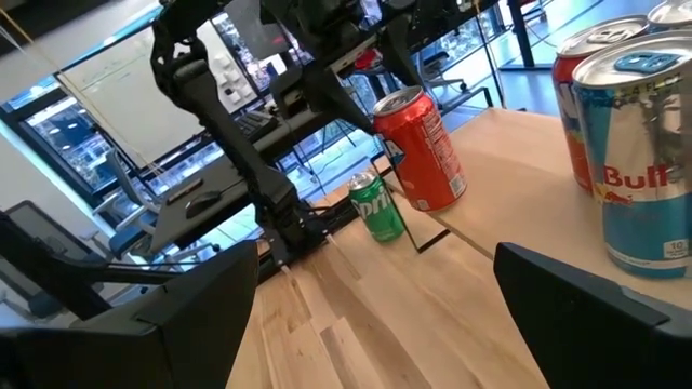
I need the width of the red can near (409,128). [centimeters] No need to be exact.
Just about 6 cm.

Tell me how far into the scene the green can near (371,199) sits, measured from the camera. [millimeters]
Roughly 564 mm.

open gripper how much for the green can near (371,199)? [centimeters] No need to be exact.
That'd be about 6 cm.

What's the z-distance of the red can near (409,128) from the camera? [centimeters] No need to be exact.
Maybe 33 cm.

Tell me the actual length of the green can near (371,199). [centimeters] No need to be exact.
Approximately 13 cm.

